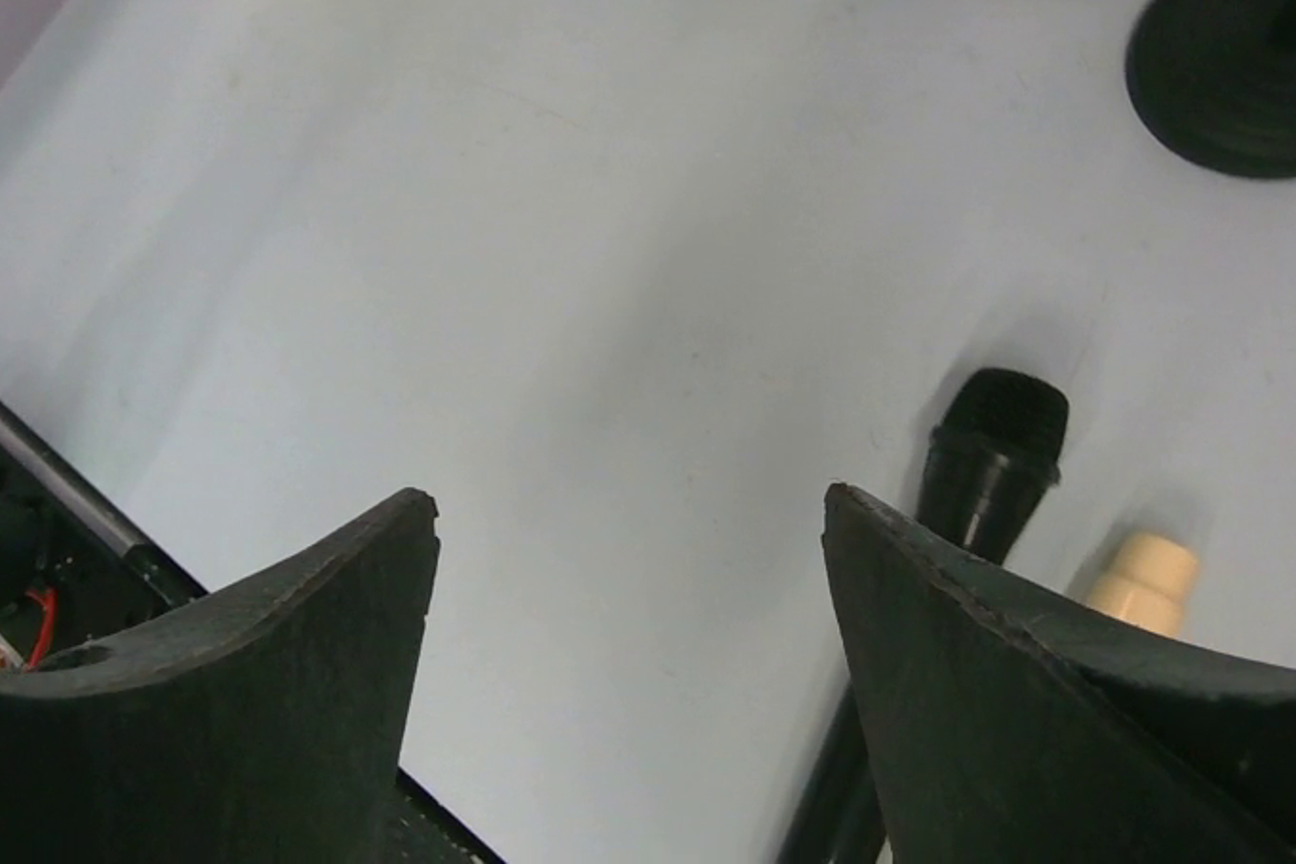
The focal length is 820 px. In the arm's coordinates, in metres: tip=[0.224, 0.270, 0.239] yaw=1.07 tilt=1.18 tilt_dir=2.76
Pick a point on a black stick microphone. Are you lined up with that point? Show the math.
Black stick microphone: pixel (994, 450)
Spot straight below the gripper: (769, 585)
Gap right in the image ≈ 0.090 m
Gap up in the image ≈ 0.045 m
Image right, in the arm's axes = (cos(yaw), sin(yaw)) = (cos(1.07), sin(1.07)) = (0.480, 0.877)
Image up, in the arm's axes = (-sin(yaw), cos(yaw)) = (-0.877, 0.480)
Move = gap right × image right + gap up × image up = 0.090 × (0.480, 0.877) + 0.045 × (-0.877, 0.480) = (0.004, 0.101) m
New position = tip + move = (0.224, 0.270) + (0.004, 0.101) = (0.228, 0.371) m
Length of the move = √(0.004² + 0.101²) = 0.101 m
Lined up (within 0.02 m)? 0.101 ≥ 0.02, so no
